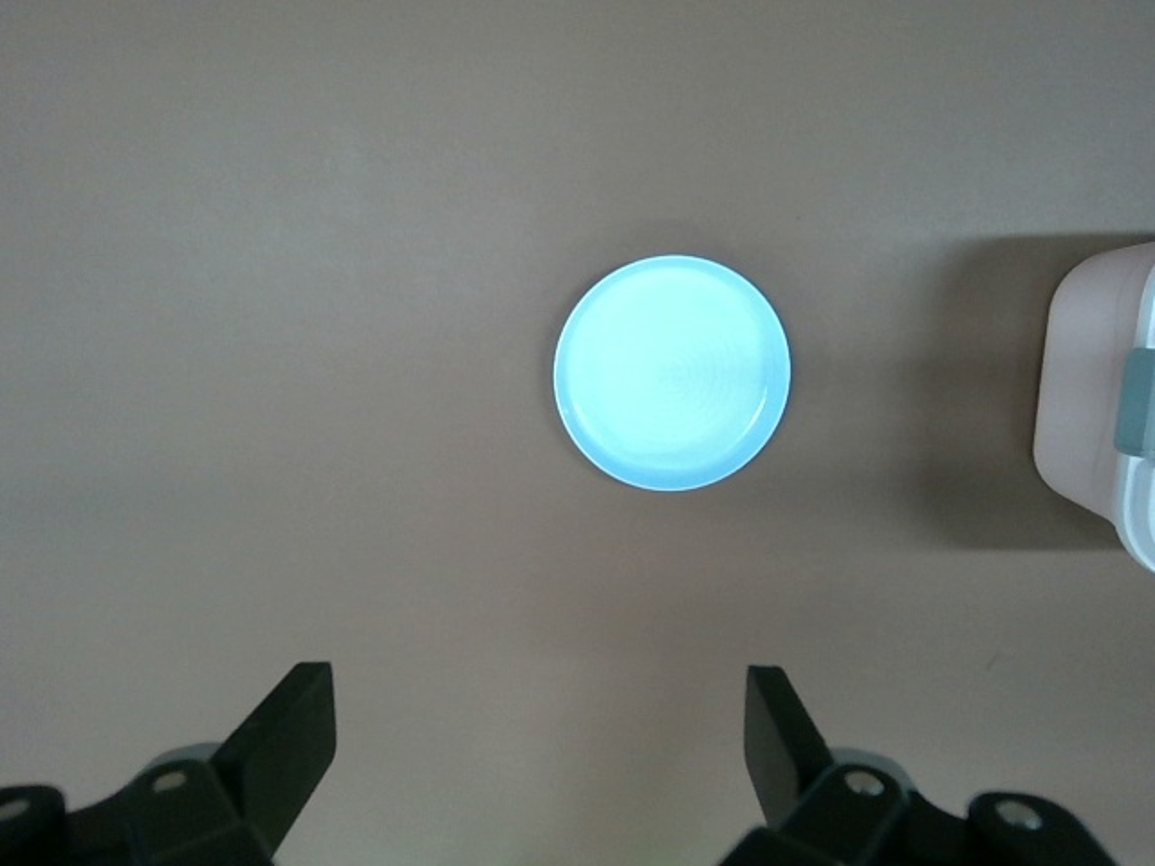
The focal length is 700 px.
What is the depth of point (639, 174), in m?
0.541
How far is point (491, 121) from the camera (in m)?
0.537
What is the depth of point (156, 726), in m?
0.646
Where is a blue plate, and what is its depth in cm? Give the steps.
Pixel: (672, 365)
Opposite edges: (554, 373), (789, 373)
Size in pixels = 789 - 554 = 235 px
True size ≈ 18.6 cm
Distance = focal length · true size / size in pixels = 700 · 18.6 / 235 = 55.4 cm
